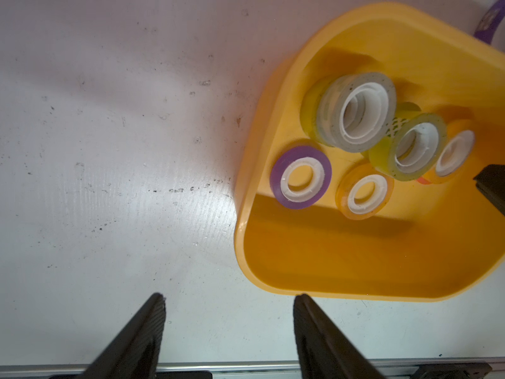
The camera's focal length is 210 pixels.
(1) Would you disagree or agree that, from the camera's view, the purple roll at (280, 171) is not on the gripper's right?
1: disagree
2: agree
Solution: 1: disagree
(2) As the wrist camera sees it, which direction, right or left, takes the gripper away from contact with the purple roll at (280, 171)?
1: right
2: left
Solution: 2: left
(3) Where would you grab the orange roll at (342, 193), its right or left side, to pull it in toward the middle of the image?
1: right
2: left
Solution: 2: left
